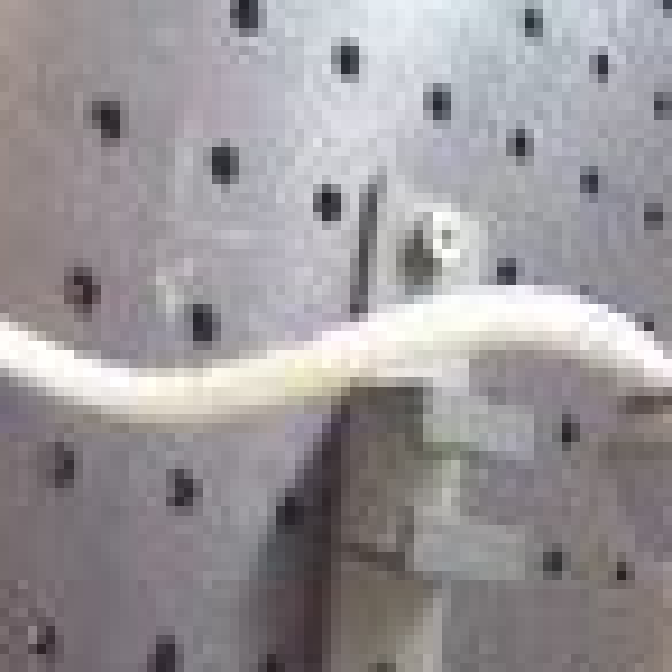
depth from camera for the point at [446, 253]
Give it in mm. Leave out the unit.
208
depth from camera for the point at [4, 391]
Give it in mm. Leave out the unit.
168
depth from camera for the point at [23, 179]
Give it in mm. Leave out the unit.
171
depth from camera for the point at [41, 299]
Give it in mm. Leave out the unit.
172
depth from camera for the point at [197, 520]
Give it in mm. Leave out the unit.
187
